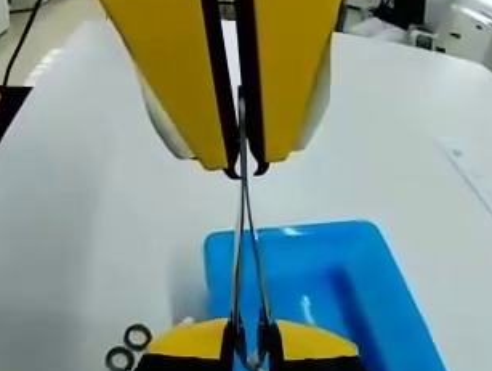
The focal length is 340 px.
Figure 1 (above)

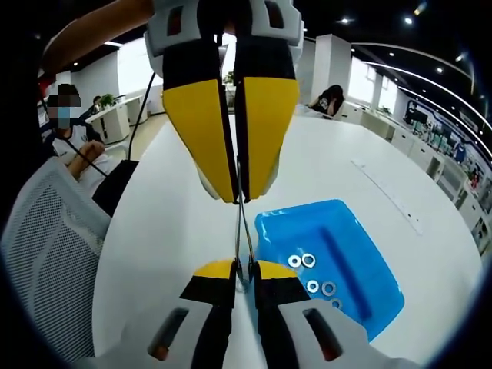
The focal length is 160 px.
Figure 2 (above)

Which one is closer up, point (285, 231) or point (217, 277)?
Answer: point (217, 277)
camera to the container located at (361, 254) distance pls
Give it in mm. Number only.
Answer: 143
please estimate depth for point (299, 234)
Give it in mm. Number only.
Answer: 202
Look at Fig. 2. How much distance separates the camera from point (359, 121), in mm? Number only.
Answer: 2265
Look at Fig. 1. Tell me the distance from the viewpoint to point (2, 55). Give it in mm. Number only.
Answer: 2153
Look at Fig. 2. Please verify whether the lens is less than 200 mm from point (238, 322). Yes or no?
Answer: yes
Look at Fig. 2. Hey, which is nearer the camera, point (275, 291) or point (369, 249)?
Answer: point (275, 291)
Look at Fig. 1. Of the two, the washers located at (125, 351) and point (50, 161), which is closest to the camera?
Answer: washers located at (125, 351)
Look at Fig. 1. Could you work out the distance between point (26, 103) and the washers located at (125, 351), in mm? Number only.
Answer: 358
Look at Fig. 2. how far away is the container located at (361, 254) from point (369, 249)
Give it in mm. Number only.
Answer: 14
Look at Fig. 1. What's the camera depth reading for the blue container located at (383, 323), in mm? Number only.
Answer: 202
